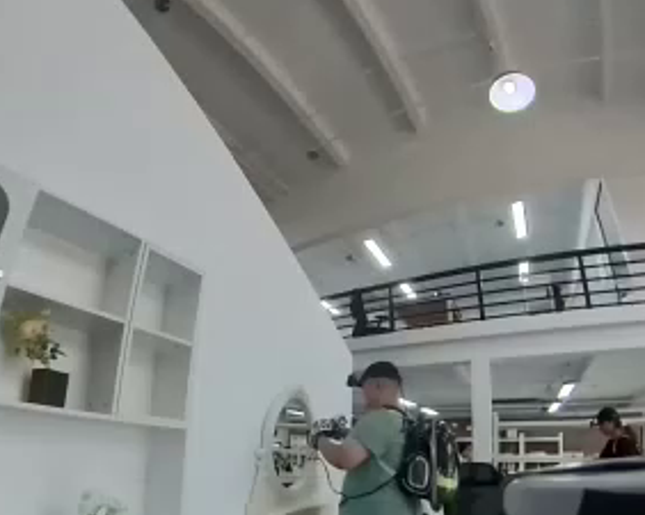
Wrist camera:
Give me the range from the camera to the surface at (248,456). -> Approximately 1.61 m
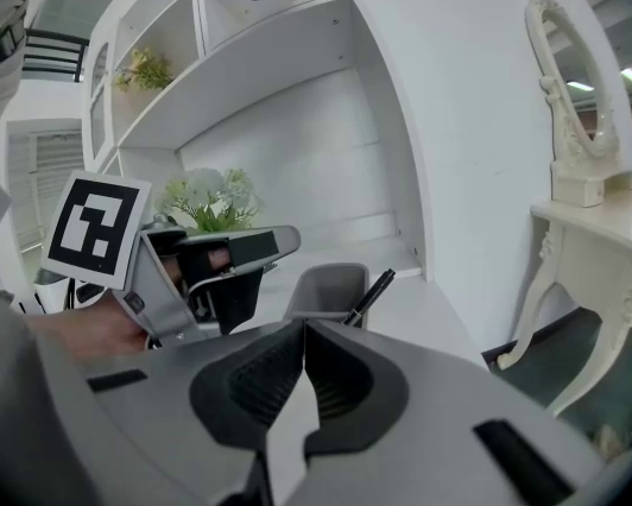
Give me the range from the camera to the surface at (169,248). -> Approximately 0.09 m
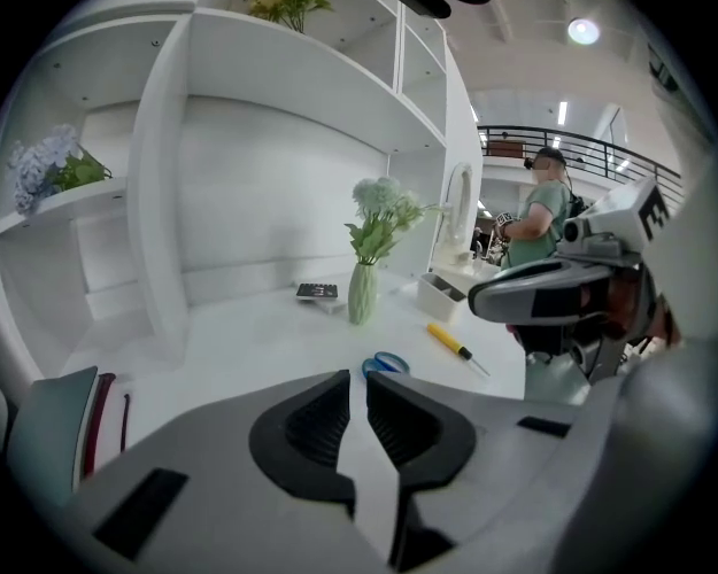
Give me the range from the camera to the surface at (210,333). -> Approximately 0.26 m
